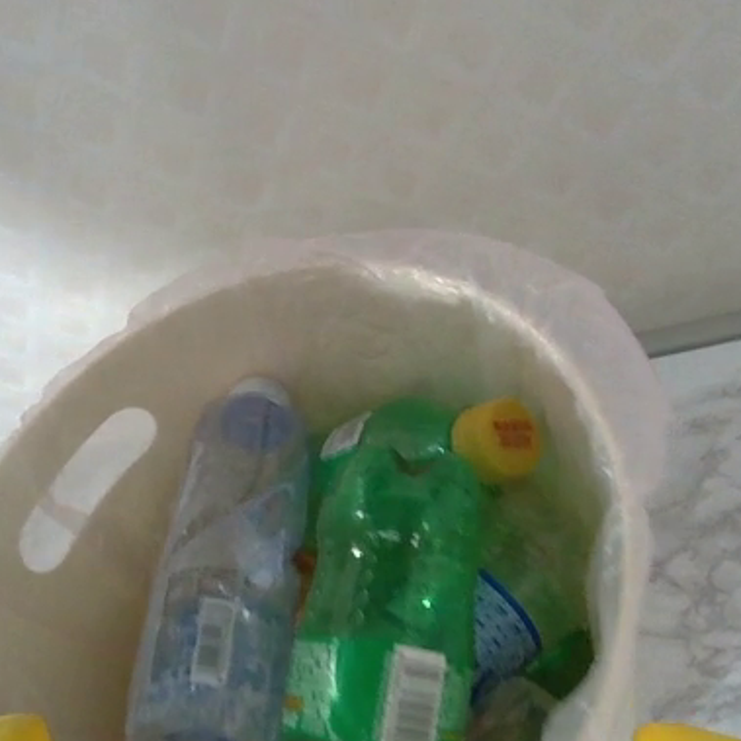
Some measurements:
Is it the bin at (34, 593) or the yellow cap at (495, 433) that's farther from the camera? bin
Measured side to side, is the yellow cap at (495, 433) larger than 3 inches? no
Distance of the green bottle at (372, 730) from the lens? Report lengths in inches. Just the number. 8.9
